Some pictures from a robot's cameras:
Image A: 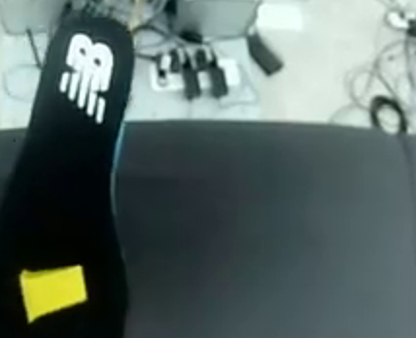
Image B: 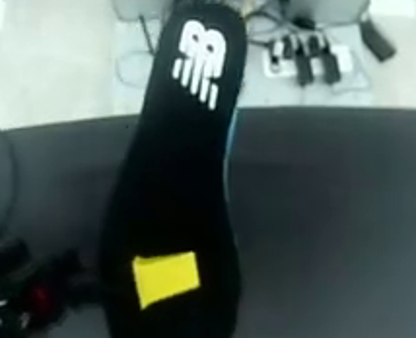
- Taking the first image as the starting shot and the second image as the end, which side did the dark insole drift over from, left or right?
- left
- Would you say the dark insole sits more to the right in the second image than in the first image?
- yes
